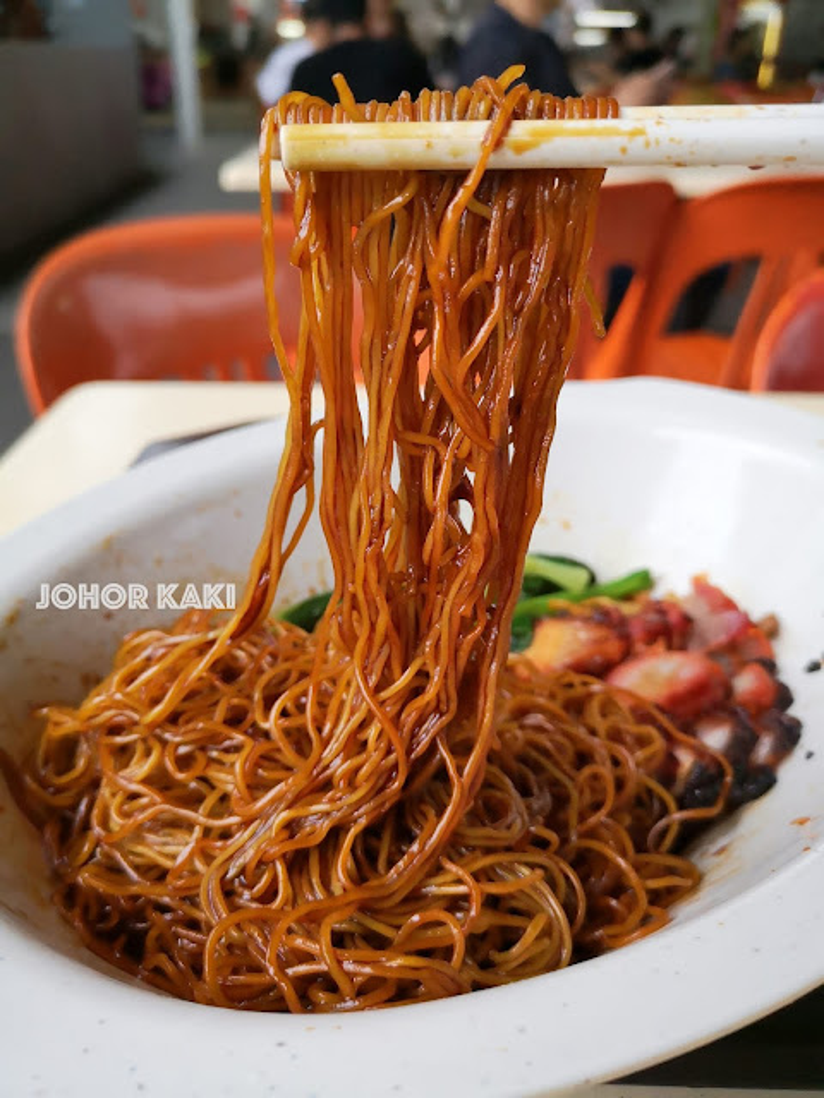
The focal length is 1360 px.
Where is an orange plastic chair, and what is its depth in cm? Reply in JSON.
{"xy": [153, 306], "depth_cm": 169.3}
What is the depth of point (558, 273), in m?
0.91
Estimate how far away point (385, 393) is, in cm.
91.6
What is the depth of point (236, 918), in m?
0.95
